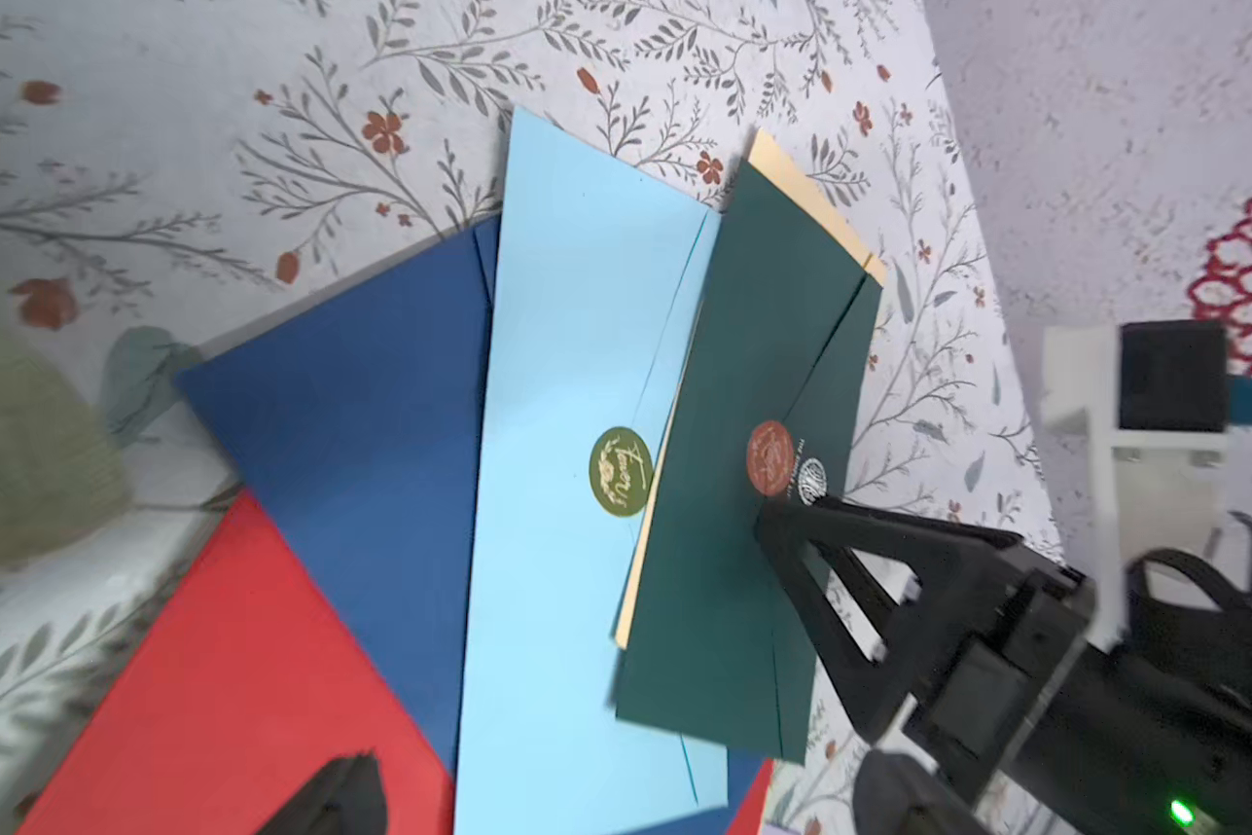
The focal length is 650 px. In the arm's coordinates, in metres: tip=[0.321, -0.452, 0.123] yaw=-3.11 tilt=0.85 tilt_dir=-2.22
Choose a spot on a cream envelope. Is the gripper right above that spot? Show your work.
Cream envelope: pixel (809, 186)
Where the gripper would land: (409, 665)
Error right in the image ~ 0.176 m
Error up in the image ~ 0.186 m
Image right, in the arm's axes = (cos(yaw), sin(yaw)) = (cos(-3.11), sin(-3.11)) = (-1.000, -0.032)
Image up, in the arm's axes = (-sin(yaw), cos(yaw)) = (0.032, -1.000)
Move = error right * image right + error up * image up = 0.176 * (-1.000, -0.032) + 0.186 * (0.032, -1.000) = (-0.170, -0.192) m
Target = tip + move = (0.321, -0.452) + (-0.170, -0.192) = (0.151, -0.644) m
Length of the move = sqrt((-0.170)**2 + (-0.192)**2) = 0.256 m
Lined up (within 0.02 m)? 0.256 >= 0.02, so no
